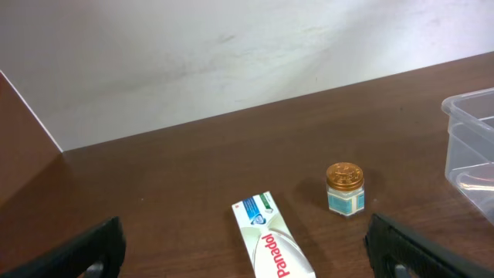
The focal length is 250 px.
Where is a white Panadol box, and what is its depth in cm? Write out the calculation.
Position in the image: (279, 259)
Endpoints: (247, 249), (290, 234)
Span in pixels = √((290 - 247)² + (249 - 234)²) = 46 px
Real span ≈ 4.7 cm
Depth = focal length · real span / span in pixels = 250 · 4.7 / 46 = 25.5 cm
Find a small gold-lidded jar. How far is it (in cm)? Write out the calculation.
Position in the image: (343, 173)
Endpoints: (345, 162), (345, 215)
Span in pixels = 215 - 162 = 53 px
Real span ≈ 6.1 cm
Depth = focal length · real span / span in pixels = 250 · 6.1 / 53 = 28.8 cm
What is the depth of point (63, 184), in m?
0.53
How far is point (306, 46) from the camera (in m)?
0.57
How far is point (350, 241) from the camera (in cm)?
26.5
